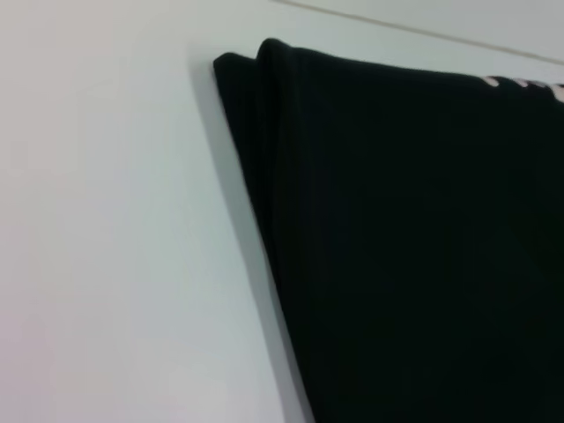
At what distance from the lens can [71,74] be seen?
0.243 m

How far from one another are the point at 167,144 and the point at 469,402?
171 mm

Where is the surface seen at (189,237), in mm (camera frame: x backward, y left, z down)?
(-223, 36, 10)

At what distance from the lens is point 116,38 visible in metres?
0.265

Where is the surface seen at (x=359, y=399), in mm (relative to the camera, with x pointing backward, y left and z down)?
(-207, -32, 71)

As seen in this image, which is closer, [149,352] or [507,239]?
[149,352]

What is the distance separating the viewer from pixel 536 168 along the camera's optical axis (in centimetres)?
33.2

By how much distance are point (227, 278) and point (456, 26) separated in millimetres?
300

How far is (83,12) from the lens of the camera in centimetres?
26.5

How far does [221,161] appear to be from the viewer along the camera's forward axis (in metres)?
0.250

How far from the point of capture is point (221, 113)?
26.6cm

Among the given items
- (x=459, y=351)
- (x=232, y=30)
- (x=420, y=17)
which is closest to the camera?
(x=459, y=351)

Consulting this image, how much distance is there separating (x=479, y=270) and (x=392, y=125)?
0.290ft

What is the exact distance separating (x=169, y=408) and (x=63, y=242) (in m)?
0.072

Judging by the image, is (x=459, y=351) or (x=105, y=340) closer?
(x=105, y=340)

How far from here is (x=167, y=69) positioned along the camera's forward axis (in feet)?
0.877

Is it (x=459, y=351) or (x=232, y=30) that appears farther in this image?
(x=232, y=30)

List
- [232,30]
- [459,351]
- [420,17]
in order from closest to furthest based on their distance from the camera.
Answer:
[459,351] → [232,30] → [420,17]

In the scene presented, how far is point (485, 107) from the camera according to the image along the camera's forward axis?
33.8cm

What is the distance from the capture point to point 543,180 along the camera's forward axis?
329 mm

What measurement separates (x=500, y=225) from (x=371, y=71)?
4.30 inches

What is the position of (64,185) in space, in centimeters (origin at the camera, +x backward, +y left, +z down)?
(-21.3, 8.3, -1.1)

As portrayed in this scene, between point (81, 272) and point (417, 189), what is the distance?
168 millimetres
